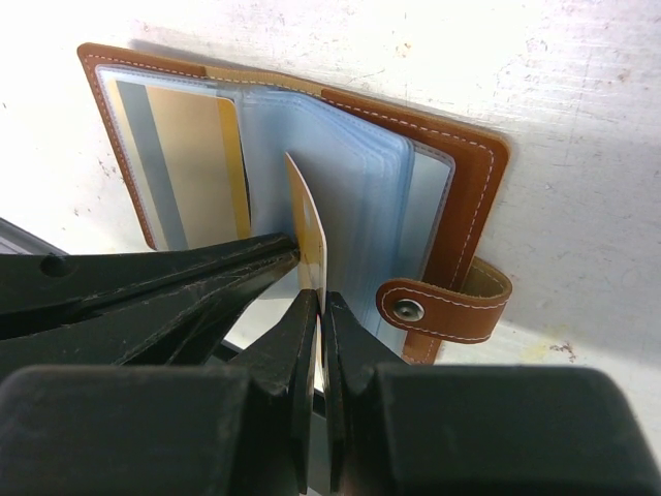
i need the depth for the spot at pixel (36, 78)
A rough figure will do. about 219 mm
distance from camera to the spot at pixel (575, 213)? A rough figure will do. about 105 mm
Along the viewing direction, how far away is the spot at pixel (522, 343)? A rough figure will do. about 139 mm
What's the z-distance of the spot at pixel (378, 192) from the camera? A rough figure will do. about 121 mm
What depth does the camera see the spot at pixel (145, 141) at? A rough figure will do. about 159 mm
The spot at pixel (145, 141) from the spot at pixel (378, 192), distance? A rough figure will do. about 99 mm
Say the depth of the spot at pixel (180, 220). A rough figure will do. about 185 mm
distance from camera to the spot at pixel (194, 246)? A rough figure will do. about 193 mm
